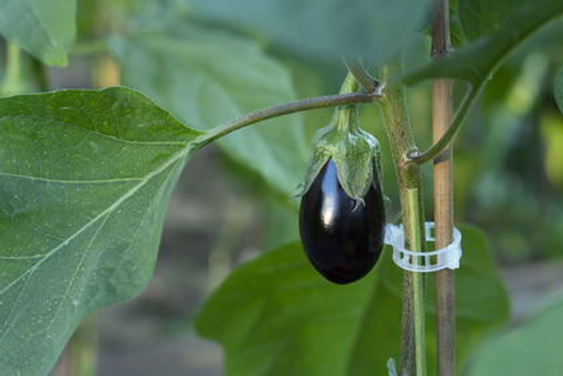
Query: If I drew a straight line from the green calyx at x=345, y=154 to the white plastic clip at x=423, y=257, how long would it be? Tell me briefly.
Result: ~0.06 m
Query: The green calyx at x=345, y=154 — depth? Answer in a sentence.
Result: Its depth is about 0.51 m.
Query: In this photo, does the white plastic clip at x=423, y=257 lie less than 0.8 m from the point the shot was taken from? Reply YES or NO.
Result: YES
Query: I'd like the distance from the camera to the green leaf at x=337, y=315. Tell me briefly.
Result: Somewhere near 0.67 m.
Query: camera distance: point x=371, y=221 less than point x=197, y=82? Reply YES or NO.
Result: YES
